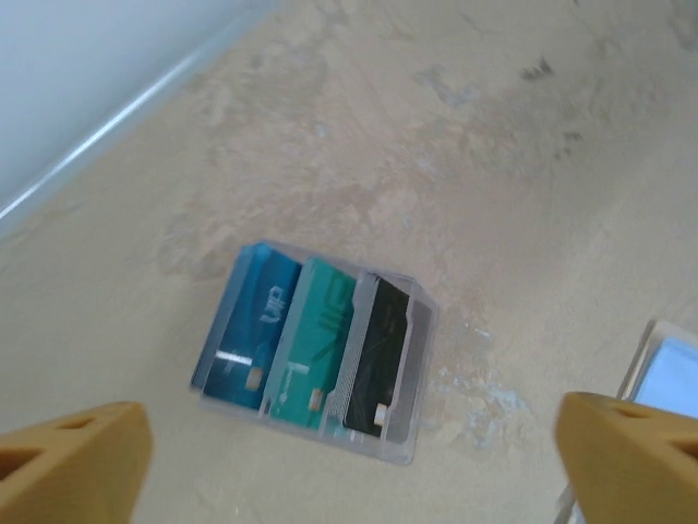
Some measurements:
Prompt: Based on this wrist cam shot, is the fanned credit cards at (311, 349) left of where the TCP is now?
Response: yes

Prompt: Along the gripper's pointing direction, would the fanned credit cards at (311, 349) lie beyond a 6cm advance?
Response: yes

